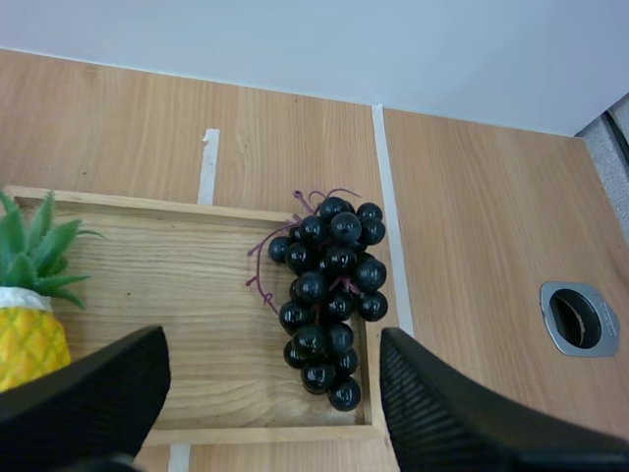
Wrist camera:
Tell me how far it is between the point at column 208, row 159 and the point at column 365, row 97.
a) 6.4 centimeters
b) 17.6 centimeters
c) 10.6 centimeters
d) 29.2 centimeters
b) 17.6 centimeters
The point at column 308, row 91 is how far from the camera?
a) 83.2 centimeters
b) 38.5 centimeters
b) 38.5 centimeters
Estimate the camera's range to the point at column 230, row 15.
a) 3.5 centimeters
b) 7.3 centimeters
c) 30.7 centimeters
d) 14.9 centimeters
c) 30.7 centimeters
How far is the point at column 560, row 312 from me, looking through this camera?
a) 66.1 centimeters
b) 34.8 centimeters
b) 34.8 centimeters
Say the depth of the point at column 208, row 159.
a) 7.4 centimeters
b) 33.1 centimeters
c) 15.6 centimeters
b) 33.1 centimeters
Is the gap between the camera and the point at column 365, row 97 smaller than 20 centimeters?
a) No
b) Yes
a) No
